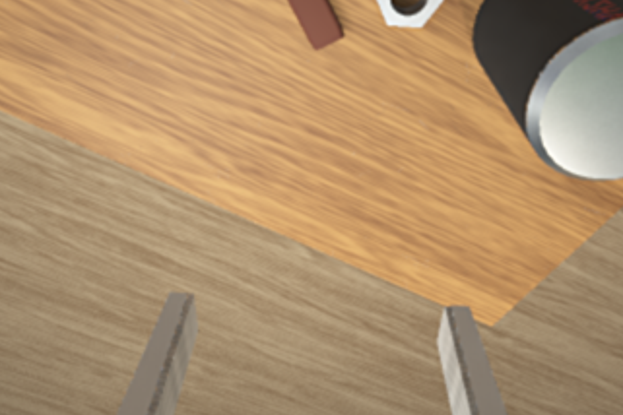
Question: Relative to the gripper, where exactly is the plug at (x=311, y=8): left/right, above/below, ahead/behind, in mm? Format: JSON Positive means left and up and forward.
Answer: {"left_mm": 10, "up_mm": 39, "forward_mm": 190}

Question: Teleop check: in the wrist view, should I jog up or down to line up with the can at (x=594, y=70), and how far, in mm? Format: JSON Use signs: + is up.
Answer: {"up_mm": 42}

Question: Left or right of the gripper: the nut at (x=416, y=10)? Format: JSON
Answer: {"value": "right"}

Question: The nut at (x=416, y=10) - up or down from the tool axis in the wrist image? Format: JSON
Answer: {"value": "up"}

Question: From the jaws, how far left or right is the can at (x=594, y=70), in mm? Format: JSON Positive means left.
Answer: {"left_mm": -103}

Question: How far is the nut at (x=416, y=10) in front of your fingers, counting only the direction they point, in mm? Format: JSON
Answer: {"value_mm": 187}

